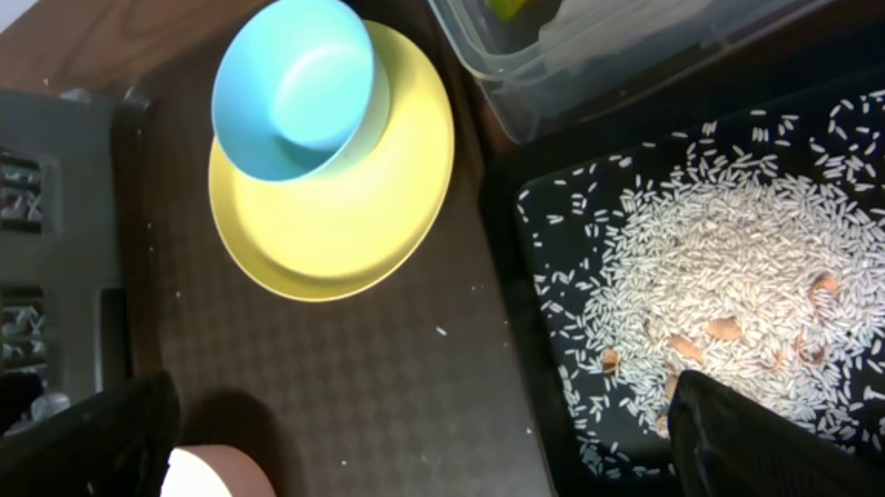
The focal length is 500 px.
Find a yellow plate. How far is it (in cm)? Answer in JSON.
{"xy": [320, 234], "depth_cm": 33.2}
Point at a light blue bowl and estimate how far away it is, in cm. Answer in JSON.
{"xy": [300, 88], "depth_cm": 35.0}
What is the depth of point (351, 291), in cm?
31.0
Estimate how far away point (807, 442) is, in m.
0.066
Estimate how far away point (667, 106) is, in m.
0.257
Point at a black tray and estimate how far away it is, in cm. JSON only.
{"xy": [631, 126], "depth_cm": 26.3}
